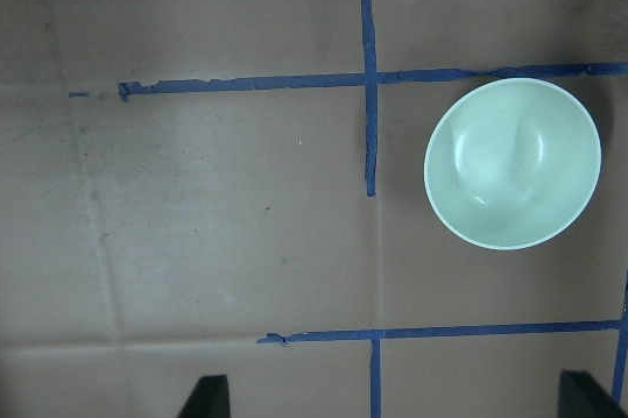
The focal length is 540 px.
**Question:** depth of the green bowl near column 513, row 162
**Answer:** 45.4 cm

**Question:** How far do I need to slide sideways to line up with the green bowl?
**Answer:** right by 12.3 cm

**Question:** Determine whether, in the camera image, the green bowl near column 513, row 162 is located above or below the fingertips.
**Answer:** above

